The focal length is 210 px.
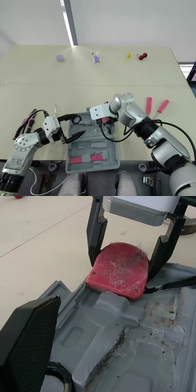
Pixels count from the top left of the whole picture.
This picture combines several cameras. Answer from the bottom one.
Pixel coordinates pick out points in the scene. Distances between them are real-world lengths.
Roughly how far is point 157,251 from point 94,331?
96mm

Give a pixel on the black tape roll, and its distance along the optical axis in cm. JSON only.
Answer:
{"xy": [54, 390], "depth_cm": 14.6}

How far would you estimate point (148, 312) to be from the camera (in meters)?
0.188

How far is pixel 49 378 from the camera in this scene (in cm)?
15.4

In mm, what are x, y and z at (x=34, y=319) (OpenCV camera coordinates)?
(-22, 9, 74)

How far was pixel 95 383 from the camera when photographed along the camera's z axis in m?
0.147

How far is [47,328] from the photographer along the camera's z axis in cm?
8.5

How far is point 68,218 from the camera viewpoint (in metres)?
0.411

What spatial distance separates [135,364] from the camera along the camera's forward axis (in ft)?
0.501

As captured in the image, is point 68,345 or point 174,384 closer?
point 174,384

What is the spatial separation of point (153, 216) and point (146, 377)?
0.352 feet

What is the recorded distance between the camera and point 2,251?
33.3cm

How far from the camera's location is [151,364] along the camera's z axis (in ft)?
0.493

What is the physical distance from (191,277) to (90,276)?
0.104 metres

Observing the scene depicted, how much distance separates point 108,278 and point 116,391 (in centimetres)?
10.5

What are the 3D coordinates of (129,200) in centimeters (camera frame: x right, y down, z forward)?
(1.8, -5.3, 11.4)

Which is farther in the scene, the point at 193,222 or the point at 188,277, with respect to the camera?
the point at 193,222

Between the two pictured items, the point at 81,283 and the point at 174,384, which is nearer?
the point at 174,384
